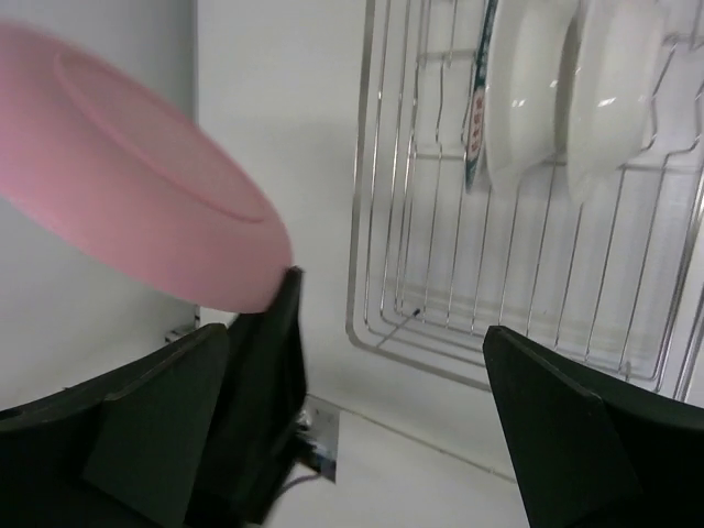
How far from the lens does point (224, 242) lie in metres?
0.193

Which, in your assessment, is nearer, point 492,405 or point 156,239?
point 156,239

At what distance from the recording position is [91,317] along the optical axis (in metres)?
0.762

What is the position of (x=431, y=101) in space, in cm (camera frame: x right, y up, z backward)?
(8.3, 19.3, -49.8)

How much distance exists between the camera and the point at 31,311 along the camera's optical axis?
682mm

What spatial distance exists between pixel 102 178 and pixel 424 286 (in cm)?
42.3

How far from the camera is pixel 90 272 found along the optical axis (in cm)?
74.4

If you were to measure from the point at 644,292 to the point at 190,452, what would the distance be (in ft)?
1.423

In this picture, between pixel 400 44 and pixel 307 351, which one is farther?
pixel 307 351

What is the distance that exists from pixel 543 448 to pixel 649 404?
31mm

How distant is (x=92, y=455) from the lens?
0.074 metres

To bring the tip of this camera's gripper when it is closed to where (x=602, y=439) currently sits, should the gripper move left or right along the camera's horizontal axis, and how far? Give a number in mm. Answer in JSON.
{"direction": "right", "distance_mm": 46}

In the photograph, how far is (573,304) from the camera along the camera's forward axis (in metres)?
0.446

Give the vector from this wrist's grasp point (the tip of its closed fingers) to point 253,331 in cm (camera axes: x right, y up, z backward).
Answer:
(-5.0, -1.0, -6.7)

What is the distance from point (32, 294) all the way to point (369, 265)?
54.4 centimetres

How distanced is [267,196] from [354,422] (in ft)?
1.190

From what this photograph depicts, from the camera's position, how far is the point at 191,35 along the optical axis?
0.792m

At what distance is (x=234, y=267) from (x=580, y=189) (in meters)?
0.246

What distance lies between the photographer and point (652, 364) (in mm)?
415

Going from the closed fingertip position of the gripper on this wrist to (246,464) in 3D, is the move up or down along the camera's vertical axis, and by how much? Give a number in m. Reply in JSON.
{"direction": "down", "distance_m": 0.059}

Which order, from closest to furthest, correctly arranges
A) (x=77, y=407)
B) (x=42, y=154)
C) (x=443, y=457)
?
(x=77, y=407) < (x=42, y=154) < (x=443, y=457)

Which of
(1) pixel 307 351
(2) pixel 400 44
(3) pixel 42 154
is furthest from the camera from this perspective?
(1) pixel 307 351

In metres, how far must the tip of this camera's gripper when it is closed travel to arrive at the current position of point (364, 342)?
0.457

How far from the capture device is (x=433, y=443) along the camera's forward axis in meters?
0.566

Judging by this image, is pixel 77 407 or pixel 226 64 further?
pixel 226 64

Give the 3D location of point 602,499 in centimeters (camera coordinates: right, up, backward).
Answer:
(4.4, -4.2, -7.7)

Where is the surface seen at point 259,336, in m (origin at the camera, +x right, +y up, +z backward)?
(-0.050, -0.033, -0.214)
